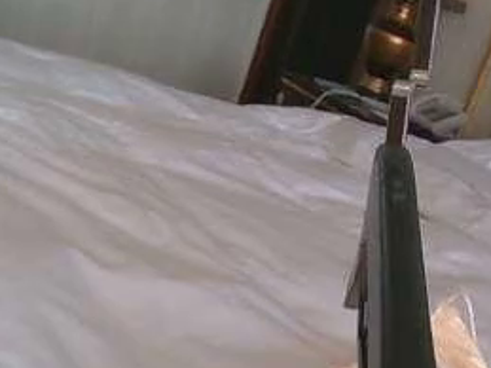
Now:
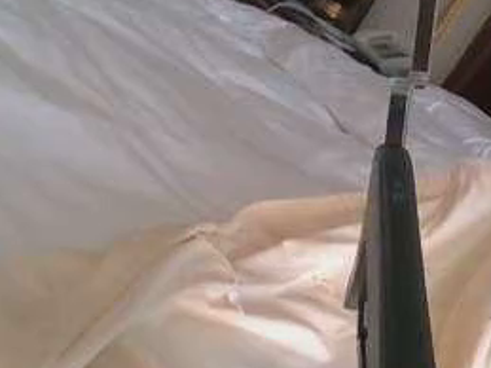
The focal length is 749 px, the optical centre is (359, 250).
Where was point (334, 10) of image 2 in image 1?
[376, 85]
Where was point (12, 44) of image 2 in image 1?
[126, 227]
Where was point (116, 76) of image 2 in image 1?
[215, 228]
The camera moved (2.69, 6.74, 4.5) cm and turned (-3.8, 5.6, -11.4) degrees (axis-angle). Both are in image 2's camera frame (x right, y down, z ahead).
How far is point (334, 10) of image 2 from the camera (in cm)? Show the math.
Same point in image 1: (376, 85)
Lens distortion: small
Without the rotation = (376, 85) rotated by (3.8, -5.6, 11.4) degrees = (341, 32)
Disparity in y = 32 − 10 = 22 px
Pixels from centre = 32 − 250 = -218 px
Depth = (focal length × move down − pixels from centre × move ahead) ÷ disparity = (749 × 6.74 − (-218) × 4.5) ÷ 22 = (5048.26 − (-981)) ÷ 22 = 6029.26 ÷ 22 = 274.1 cm
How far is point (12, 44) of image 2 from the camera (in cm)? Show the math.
Same point in image 1: (126, 227)
Lens distortion: small
Without the rotation = (126, 227) rotated by (3.8, -5.6, 11.4) degrees = (56, 121)
Disparity in y = 121 − 44 = 77 px
Pixels from centre = 121 − 250 = -129 px
Depth = (focal length × move down − pixels from centre × move ahead) ÷ disparity = (749 × 6.74 − (-129) × 4.5) ÷ 77 = (5048.26 − (-580.5)) ÷ 77 = 5628.76 ÷ 77 = 73.1 cm
